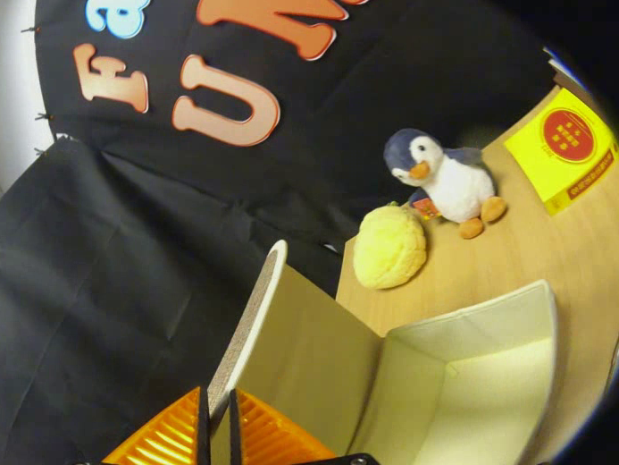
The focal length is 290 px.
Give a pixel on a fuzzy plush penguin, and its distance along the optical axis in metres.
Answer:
(443, 181), 0.455 metres

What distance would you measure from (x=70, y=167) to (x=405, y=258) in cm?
129.2

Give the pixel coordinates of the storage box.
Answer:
[465, 383]

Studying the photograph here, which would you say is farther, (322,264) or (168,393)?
(322,264)

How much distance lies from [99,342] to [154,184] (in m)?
0.733

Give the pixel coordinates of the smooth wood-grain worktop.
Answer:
(564, 249)

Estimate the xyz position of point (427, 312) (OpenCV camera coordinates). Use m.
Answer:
(0.222, 0.150, 0.485)

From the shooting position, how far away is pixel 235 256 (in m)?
1.080

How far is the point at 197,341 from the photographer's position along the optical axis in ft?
2.814

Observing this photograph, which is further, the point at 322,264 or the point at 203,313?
the point at 322,264

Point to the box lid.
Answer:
(251, 320)

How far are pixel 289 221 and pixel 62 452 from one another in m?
1.258

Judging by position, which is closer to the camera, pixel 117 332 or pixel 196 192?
pixel 117 332

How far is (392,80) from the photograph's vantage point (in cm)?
58.2

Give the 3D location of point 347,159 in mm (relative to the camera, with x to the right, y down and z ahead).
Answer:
(122, -241, 837)

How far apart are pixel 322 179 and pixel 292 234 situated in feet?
0.965

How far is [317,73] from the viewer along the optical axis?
0.621 metres

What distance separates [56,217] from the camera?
806 millimetres

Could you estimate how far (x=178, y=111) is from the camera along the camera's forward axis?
0.807 meters

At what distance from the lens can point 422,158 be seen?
440 millimetres

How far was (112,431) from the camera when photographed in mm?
541
